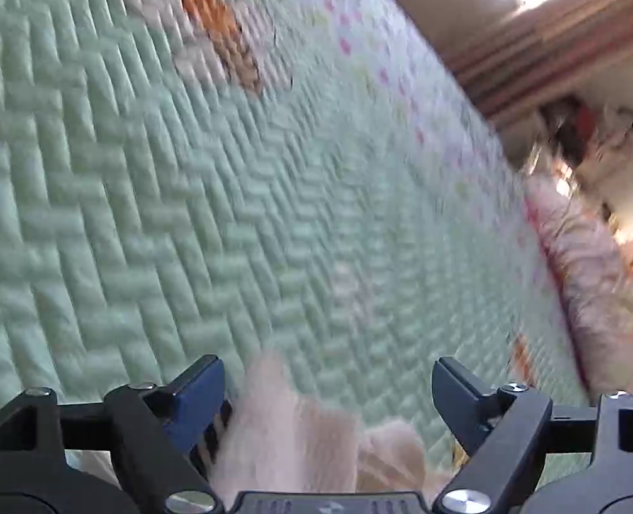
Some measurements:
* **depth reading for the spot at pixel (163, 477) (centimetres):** 7
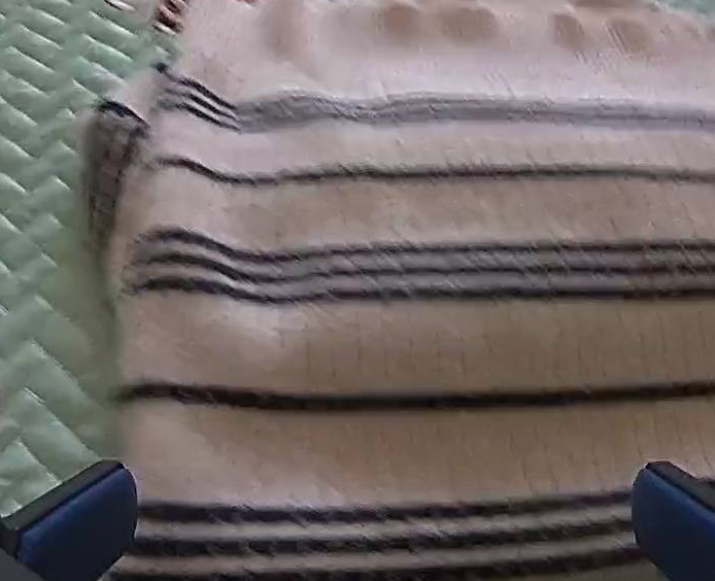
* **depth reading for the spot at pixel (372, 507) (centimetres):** 22
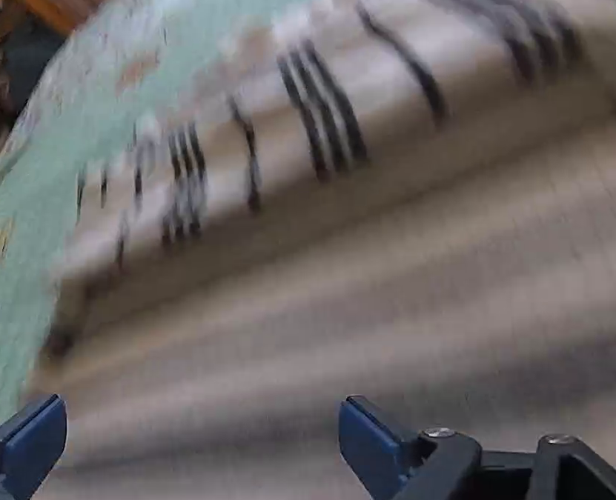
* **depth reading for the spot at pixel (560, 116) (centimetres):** 20
